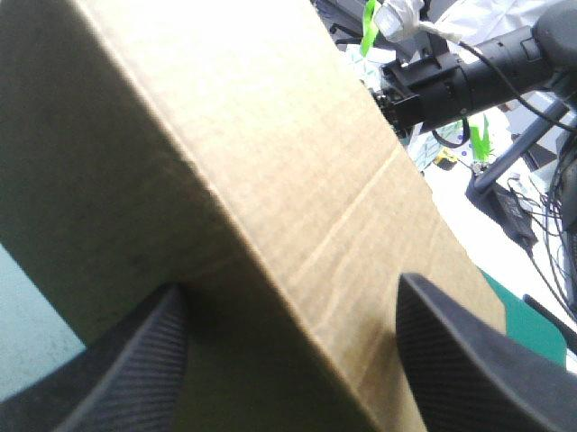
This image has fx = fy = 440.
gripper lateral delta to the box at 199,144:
Left by 2.1 centimetres
